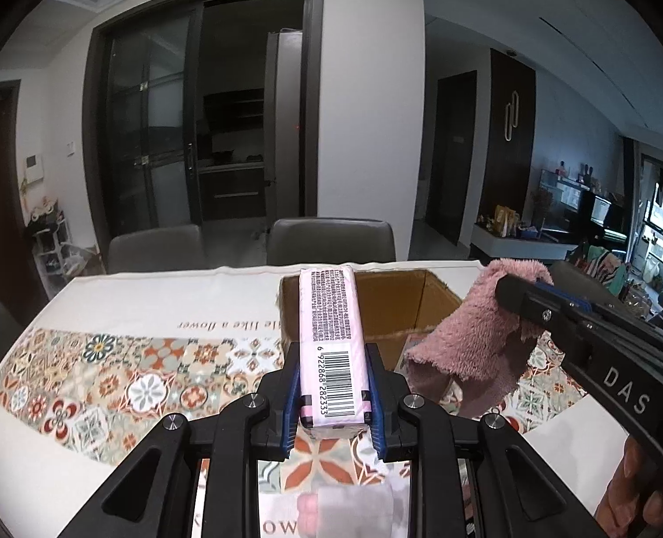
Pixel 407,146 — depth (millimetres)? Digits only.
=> 1378
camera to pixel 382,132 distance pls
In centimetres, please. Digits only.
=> 133.2
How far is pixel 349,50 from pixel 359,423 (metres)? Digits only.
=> 1.589
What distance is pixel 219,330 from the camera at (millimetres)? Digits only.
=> 486
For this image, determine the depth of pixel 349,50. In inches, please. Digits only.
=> 43.0
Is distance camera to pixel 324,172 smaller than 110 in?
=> Yes.
